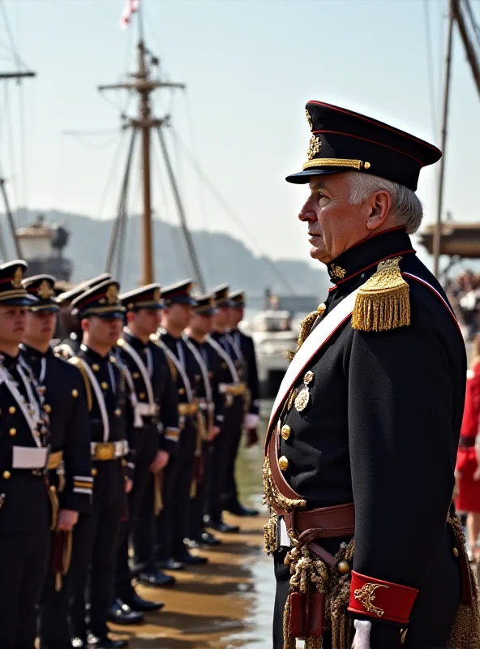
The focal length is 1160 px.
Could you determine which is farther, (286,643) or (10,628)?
(10,628)

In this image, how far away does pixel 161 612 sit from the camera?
762 cm

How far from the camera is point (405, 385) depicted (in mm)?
2609

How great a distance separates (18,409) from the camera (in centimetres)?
545

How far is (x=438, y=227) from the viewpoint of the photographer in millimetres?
15547

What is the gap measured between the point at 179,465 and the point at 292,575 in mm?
6467

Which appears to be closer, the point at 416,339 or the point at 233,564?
the point at 416,339

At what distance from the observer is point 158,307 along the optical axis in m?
8.11

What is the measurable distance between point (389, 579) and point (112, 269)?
3414 cm

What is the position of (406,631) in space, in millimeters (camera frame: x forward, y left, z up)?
(2701, -388, -714)

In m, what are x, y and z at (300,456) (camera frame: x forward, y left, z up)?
(2.90, -0.15, -0.33)

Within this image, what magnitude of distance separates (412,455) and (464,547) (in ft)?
1.58

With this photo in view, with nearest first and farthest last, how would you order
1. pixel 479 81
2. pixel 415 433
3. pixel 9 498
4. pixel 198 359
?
pixel 415 433 → pixel 9 498 → pixel 198 359 → pixel 479 81

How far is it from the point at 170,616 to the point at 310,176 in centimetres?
513

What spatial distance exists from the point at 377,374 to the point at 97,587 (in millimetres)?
4556

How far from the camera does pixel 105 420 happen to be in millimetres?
6707

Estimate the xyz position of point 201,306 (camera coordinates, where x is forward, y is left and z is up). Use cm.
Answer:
(1008, 33, 16)

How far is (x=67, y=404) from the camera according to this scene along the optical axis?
5.95m

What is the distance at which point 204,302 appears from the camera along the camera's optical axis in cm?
1012

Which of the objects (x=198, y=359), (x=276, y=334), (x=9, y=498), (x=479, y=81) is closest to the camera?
(x=9, y=498)

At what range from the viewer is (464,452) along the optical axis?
7719 millimetres

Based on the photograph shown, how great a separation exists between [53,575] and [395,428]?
4.03m

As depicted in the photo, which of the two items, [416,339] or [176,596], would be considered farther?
[176,596]
